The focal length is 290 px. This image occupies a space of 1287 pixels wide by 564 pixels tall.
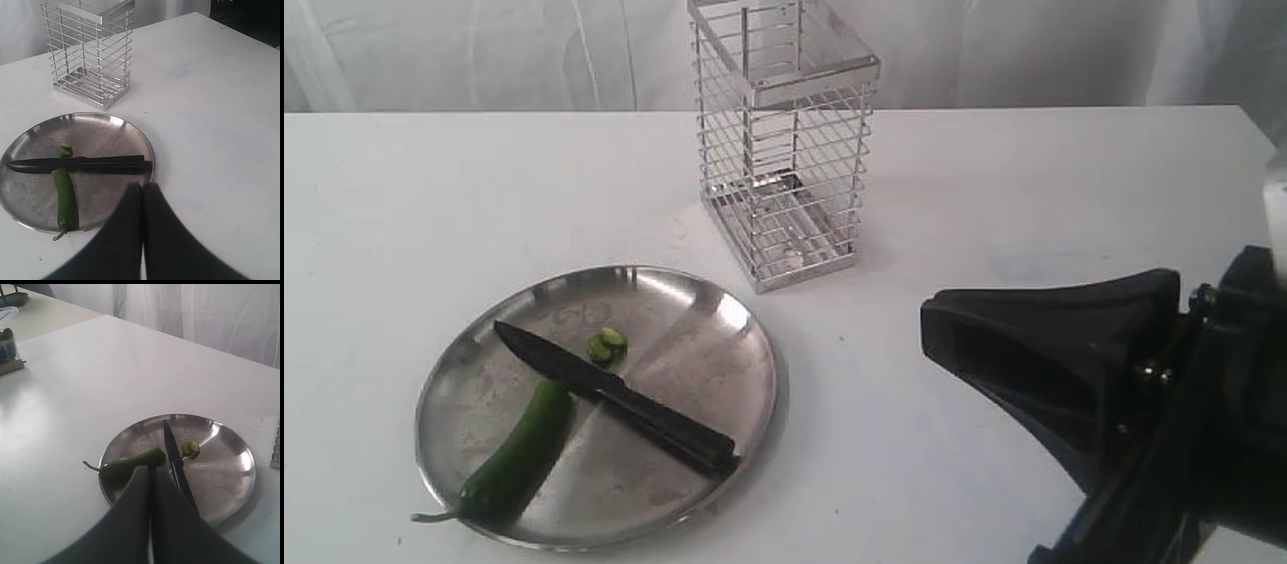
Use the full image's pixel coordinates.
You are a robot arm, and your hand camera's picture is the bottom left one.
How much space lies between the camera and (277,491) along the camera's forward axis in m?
0.432

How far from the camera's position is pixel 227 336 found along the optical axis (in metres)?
0.979

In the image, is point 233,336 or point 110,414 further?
point 233,336

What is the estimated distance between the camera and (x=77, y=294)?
1706mm

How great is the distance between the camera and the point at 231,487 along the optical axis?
1.435 ft

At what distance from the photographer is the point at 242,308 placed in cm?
87.8

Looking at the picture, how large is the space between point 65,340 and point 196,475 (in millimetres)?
813

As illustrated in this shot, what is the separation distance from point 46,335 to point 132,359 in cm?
48.6

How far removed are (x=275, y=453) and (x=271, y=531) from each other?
0.140 metres

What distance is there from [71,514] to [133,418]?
0.791 ft

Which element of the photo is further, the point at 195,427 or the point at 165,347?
the point at 165,347

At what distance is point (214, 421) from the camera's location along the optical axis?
0.538m

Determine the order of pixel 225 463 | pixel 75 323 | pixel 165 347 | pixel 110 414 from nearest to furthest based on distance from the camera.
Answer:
1. pixel 225 463
2. pixel 110 414
3. pixel 165 347
4. pixel 75 323

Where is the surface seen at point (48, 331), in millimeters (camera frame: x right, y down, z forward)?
(-375, -382, 1192)

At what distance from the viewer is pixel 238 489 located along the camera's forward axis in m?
0.431

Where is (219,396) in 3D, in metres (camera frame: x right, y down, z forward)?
(0.180, -0.063, 0.642)

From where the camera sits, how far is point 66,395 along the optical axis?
2.422 feet
